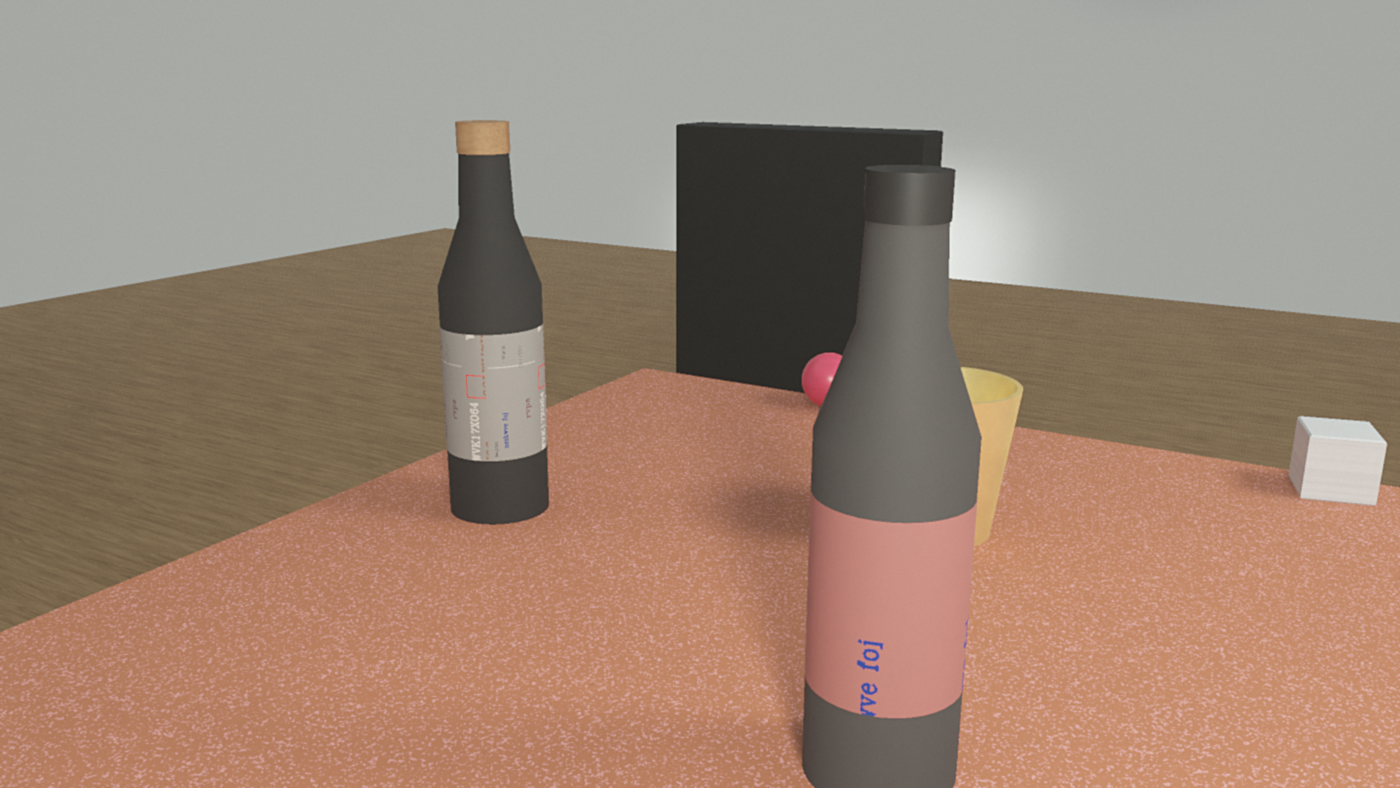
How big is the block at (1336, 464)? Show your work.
Real size ≈ 5.1 cm
Edges: (1333, 501), (1341, 420)
Size in the image = √((1341 − 1333)² + (501 − 420)²) = 81 px
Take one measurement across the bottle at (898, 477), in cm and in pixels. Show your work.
Real size ≈ 5.8 cm
Edges: (811, 474), (978, 480)
Size in the image = √((978 − 811)² + (480 − 474)²) = 167 px
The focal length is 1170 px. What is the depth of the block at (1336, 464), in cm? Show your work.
Distance from the camera = focal length × real size / size in the image = 1170 × 5.1 / 81 = 73.7 cm
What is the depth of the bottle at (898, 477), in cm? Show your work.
Distance from the camera = focal length × real size / size in the image = 1170 × 5.8 / 167 = 40.6 cm
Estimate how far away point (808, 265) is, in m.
3.122
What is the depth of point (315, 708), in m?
0.496
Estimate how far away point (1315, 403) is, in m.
3.422
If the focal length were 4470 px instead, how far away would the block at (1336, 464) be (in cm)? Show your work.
Distance from the camera = focal length × real size / size in the image = 4470 × 5.1 / 81 = 281.4 cm
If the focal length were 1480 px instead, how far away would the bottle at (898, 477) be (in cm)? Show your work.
Distance from the camera = focal length × real size / size in the image = 1480 × 5.8 / 167 = 51.4 cm
